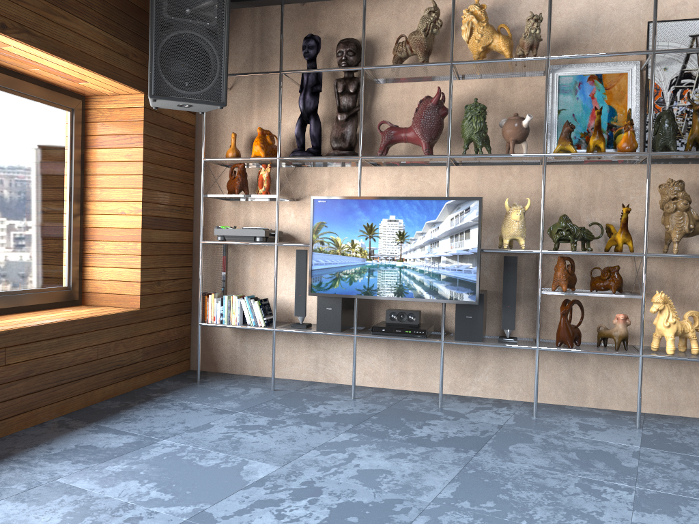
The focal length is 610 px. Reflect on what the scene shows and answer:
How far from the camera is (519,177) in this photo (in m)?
3.97

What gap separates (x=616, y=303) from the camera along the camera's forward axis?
382cm

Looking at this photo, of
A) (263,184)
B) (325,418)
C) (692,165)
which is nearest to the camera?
(325,418)

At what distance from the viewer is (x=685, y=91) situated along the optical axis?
3.65m

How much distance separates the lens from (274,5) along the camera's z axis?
13.1ft

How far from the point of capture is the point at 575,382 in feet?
12.8

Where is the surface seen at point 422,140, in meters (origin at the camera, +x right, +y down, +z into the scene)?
(0.45, -0.75, 3.79)

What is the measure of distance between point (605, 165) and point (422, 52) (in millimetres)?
1366

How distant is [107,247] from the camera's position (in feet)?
13.4

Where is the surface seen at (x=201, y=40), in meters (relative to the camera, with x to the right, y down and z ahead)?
(-0.87, -1.30, 3.56)

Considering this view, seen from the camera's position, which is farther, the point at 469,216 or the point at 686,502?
the point at 469,216

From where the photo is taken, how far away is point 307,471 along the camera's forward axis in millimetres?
2649

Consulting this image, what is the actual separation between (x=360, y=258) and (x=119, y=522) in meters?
2.09

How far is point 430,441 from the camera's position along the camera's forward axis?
3109mm

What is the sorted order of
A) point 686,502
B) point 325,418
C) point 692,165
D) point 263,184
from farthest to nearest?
point 263,184 → point 692,165 → point 325,418 → point 686,502

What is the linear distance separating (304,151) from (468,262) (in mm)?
1346

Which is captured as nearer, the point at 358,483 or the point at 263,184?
the point at 358,483

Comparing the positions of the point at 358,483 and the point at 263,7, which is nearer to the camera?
the point at 358,483

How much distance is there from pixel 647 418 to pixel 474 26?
8.64ft

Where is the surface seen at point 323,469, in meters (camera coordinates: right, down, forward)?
(-0.12, 0.92, 2.67)

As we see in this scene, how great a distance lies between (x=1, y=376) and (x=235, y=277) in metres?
1.85

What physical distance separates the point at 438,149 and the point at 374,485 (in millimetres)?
2374

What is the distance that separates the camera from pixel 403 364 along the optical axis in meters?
4.20
